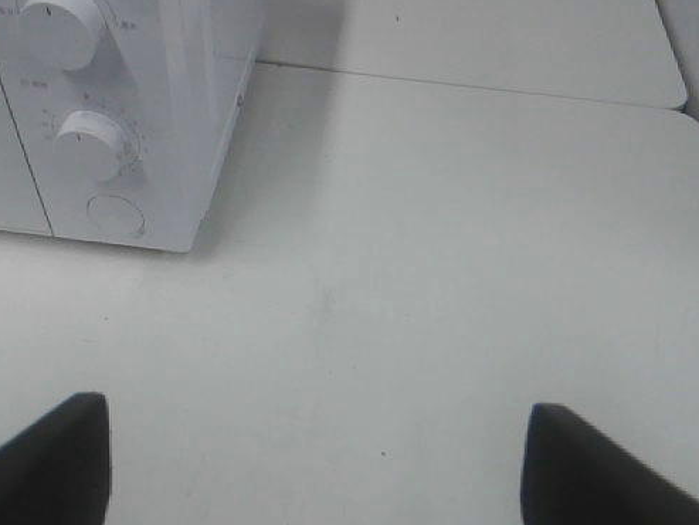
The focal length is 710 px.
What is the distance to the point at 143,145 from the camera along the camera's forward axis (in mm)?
390

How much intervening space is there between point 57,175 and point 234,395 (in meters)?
0.166

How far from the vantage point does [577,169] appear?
22.32 inches

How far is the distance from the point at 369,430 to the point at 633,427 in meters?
0.156

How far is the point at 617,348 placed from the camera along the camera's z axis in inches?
18.18

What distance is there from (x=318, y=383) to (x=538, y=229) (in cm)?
20.8

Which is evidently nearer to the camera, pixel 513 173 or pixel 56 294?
pixel 56 294

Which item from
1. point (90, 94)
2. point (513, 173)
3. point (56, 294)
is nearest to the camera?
point (90, 94)

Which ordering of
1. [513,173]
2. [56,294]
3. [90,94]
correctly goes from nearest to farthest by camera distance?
[90,94], [56,294], [513,173]

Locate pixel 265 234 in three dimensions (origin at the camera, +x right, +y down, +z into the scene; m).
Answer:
(-0.059, -0.019, 0.495)

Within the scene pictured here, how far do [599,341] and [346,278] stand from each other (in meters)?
0.167

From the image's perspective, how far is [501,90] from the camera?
622mm

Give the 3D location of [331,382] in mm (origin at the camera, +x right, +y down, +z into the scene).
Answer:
(-11, 72, 425)

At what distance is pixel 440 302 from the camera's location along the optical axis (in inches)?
18.54

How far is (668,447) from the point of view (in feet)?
1.378

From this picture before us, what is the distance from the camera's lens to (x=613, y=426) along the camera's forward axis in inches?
16.74

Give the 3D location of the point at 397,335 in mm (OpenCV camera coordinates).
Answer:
(31, 46, 451)

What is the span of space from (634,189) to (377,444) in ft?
0.993

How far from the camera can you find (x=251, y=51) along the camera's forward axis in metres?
0.570

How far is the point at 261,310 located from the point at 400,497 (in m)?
0.145

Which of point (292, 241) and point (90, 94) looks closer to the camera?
point (90, 94)

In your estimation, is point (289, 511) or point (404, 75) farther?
point (404, 75)

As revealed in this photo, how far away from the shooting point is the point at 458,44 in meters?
0.660
